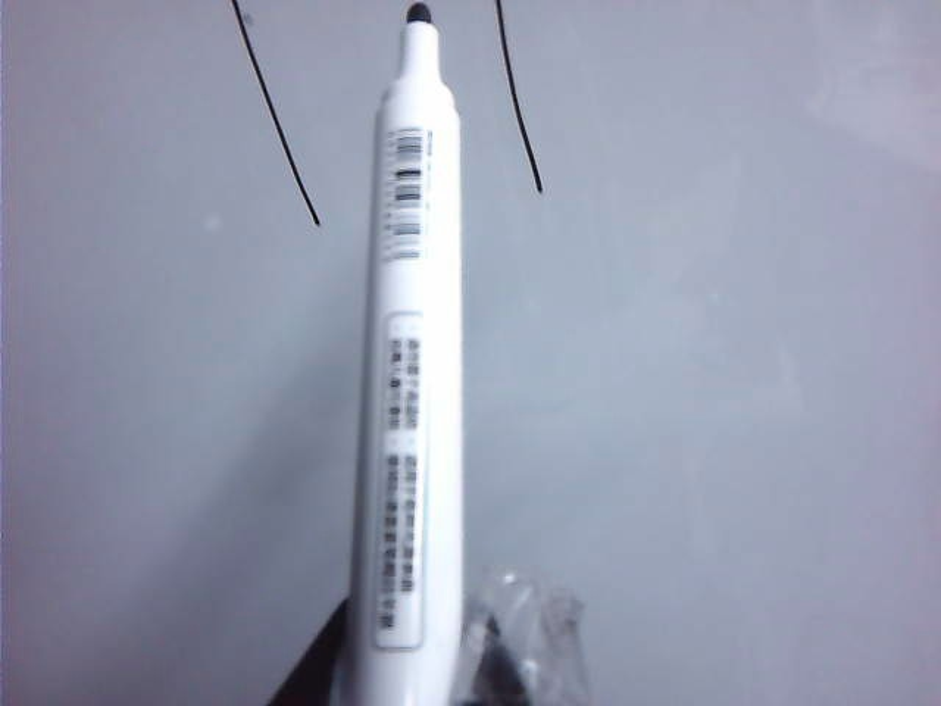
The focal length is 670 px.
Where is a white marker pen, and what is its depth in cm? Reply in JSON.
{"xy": [403, 618], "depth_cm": 8.1}
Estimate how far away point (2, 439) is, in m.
0.28
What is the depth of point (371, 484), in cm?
8.7
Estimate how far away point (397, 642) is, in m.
0.08
